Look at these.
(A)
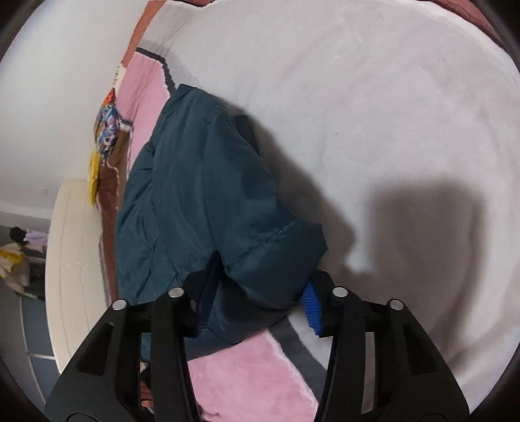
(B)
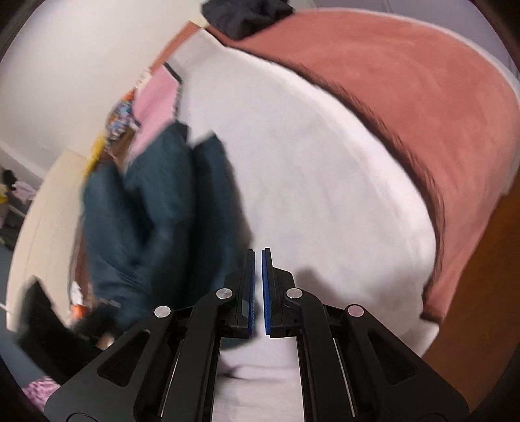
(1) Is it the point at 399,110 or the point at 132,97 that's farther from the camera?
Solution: the point at 132,97
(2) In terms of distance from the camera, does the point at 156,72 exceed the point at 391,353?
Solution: yes
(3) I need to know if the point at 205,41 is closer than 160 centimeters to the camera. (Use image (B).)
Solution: yes
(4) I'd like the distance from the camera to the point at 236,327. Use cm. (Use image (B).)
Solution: 6.7 centimeters
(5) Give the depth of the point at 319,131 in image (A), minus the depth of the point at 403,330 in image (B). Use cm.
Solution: 6.1 centimeters
